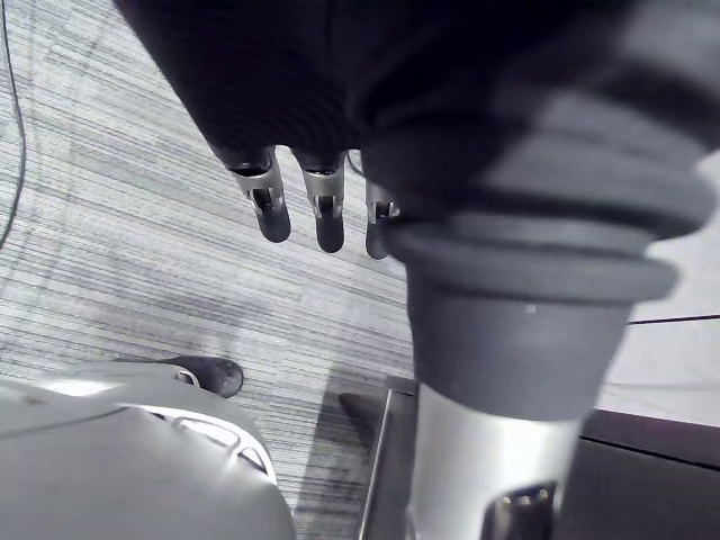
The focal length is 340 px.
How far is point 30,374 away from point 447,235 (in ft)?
2.11

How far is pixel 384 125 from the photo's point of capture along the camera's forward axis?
60 millimetres

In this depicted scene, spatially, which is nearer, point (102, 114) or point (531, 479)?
point (531, 479)

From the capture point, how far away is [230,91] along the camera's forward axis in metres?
0.07

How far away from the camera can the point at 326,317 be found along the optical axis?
2.084 feet

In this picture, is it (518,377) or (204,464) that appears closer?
(518,377)

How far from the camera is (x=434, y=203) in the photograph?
5.9 cm

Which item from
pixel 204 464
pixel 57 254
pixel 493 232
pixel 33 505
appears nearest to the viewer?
pixel 493 232

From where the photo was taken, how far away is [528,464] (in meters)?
0.07

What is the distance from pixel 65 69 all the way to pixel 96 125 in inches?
3.91

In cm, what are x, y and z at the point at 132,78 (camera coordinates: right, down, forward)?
(-39.2, -33.7, 55.9)

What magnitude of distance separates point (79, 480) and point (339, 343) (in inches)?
20.16

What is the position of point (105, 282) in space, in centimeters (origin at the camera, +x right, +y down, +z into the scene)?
(-39.7, 0.1, 51.1)

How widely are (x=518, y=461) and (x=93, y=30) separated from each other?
0.81 meters

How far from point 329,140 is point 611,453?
213 millimetres

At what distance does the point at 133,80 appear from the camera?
55.9 cm

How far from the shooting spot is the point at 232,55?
0.06 m

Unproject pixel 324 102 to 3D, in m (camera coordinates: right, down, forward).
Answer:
(-0.010, -0.039, 0.073)

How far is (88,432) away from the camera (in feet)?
0.51

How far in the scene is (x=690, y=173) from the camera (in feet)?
0.17

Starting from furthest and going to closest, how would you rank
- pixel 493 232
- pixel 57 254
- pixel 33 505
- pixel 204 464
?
pixel 57 254, pixel 204 464, pixel 33 505, pixel 493 232

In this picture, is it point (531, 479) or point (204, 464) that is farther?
point (204, 464)

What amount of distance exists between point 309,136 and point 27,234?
0.62 meters
